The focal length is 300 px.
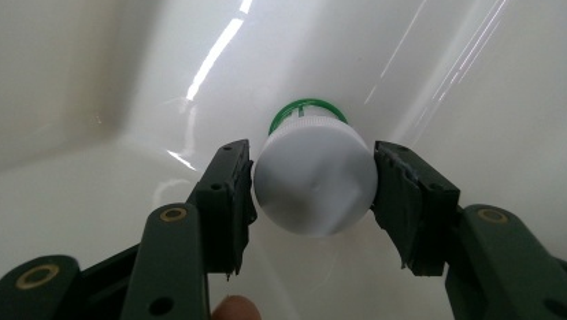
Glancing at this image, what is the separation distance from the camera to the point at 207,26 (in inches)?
5.28

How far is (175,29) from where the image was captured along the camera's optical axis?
135mm

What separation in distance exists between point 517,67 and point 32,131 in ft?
0.787

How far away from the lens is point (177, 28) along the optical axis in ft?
0.443

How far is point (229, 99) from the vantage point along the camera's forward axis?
0.479 ft

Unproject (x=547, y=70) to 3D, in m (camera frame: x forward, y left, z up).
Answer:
(0.133, -0.118, 0.040)

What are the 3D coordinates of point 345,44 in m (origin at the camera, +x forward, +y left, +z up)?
(0.134, -0.028, 0.052)

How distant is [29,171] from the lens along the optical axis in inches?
6.33

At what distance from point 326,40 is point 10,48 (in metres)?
0.150

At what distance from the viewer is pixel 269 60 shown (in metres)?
0.138

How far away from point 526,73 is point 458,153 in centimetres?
4.5

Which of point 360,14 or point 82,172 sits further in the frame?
point 82,172

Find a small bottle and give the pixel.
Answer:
[314,188]

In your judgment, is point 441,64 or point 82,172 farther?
point 82,172

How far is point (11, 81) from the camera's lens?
0.146 meters

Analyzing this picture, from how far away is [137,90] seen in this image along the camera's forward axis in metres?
0.147

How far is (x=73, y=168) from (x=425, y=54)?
0.188 meters
